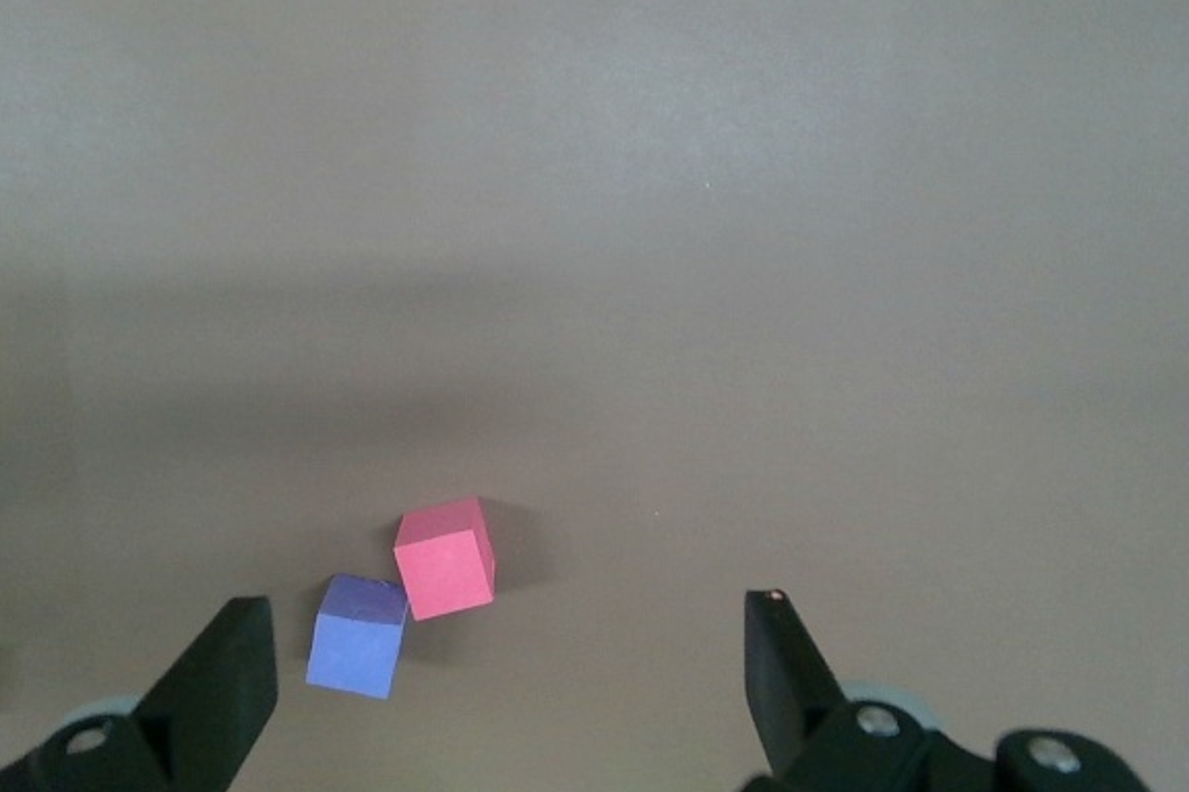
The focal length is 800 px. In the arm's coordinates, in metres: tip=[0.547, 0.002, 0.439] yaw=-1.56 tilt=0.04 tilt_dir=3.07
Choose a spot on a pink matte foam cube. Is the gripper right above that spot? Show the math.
Pink matte foam cube: at (443, 546)
Going straight down, the gripper lands at: (547, 299)
Gap right in the image ≈ -0.076 m
Gap up in the image ≈ -0.169 m
Image right, in the arm's axes = (cos(yaw), sin(yaw)) = (cos(-1.56), sin(-1.56)) = (0.011, -1.000)
Image up, in the arm's axes = (-sin(yaw), cos(yaw)) = (1.000, 0.011)
Move = gap right × image right + gap up × image up = -0.076 × (0.011, -1.000) + (-0.169) × (1.000, 0.011) = (-0.170, 0.074) m
New position = tip + move = (0.547, 0.002) + (-0.170, 0.074) = (0.377, 0.076) m
Distance to move = √((-0.170)² + 0.074²) = 0.185 m
Lined up (within 0.02 m)? 0.185 ≥ 0.02, so no
